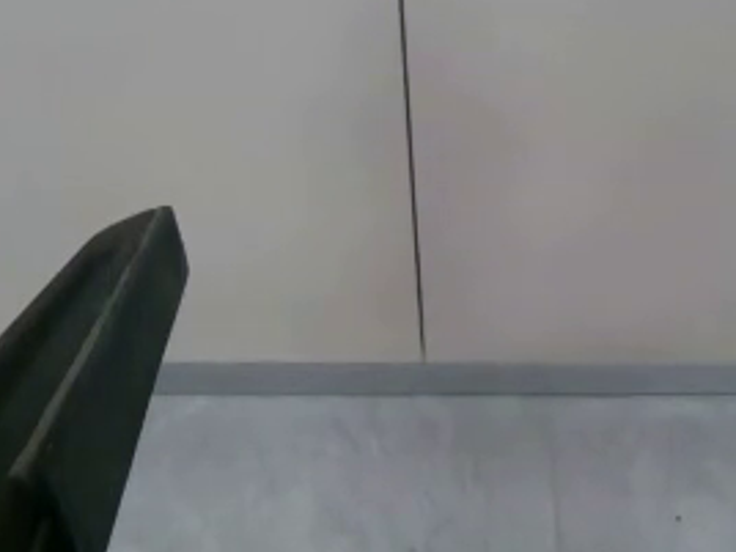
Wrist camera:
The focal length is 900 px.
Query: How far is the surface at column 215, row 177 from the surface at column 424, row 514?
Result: Roughly 37.3cm
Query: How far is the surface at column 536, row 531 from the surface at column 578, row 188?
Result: Roughly 33.4cm
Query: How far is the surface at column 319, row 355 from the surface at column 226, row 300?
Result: Roughly 10.1cm
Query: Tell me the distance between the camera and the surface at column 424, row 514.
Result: Roughly 83.0cm
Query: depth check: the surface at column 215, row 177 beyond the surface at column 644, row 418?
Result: Nope
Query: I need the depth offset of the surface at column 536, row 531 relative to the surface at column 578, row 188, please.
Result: Roughly 15.3cm
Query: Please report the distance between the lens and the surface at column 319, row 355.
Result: Roughly 81.0cm
